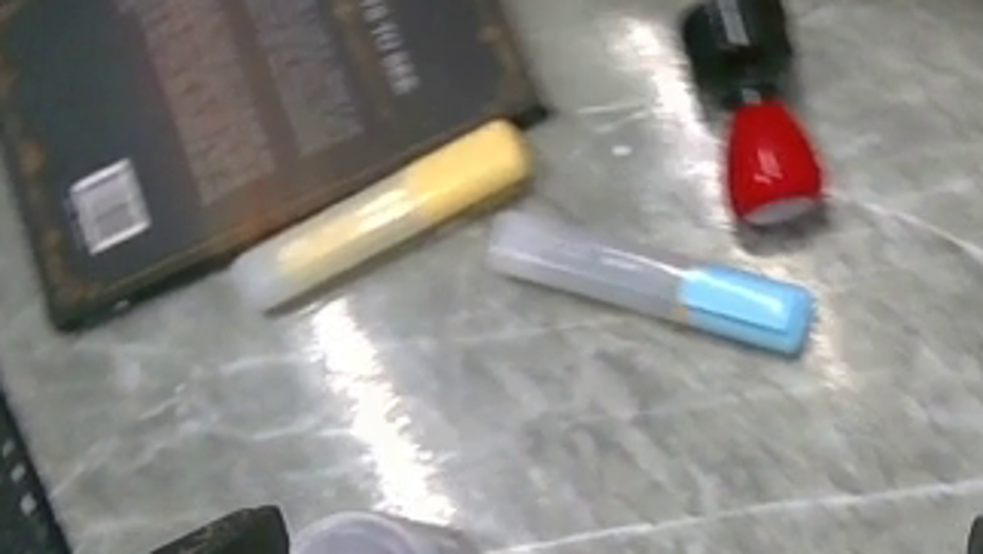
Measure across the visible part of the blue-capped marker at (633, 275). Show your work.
Actual size ≈ 11.9 cm
Endpoints: (491, 234), (807, 325)
Size in the image = √((807 - 491)² + (325 - 234)²) = 329 px
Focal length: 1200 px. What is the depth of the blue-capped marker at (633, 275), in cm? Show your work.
Distance from the camera = focal length · actual size / size in the image = 1200 · 11.9 / 329 = 43.4 cm
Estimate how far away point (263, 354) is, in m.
0.453
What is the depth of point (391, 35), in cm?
45.8
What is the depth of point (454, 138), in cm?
44.8
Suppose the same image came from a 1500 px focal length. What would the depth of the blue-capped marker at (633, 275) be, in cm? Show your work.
Distance from the camera = focal length · actual size / size in the image = 1500 · 11.9 / 329 = 54.3 cm
